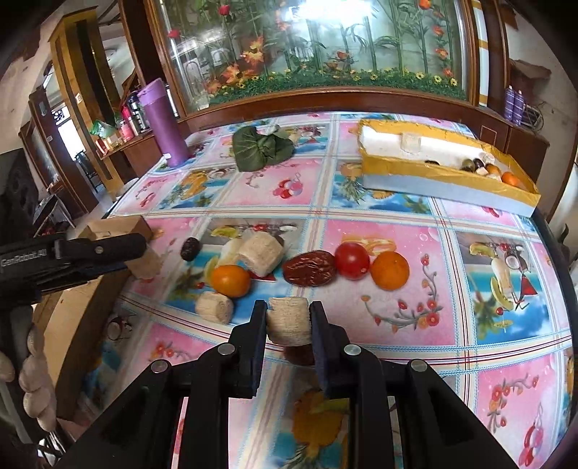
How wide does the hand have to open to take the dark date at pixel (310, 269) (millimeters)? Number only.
27
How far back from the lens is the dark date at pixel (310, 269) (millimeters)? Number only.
173
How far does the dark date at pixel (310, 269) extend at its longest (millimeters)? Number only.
42
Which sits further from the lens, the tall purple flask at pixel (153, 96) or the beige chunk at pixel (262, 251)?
tall purple flask
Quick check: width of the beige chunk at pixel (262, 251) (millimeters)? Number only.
34
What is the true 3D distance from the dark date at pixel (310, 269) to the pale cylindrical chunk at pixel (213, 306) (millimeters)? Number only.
81
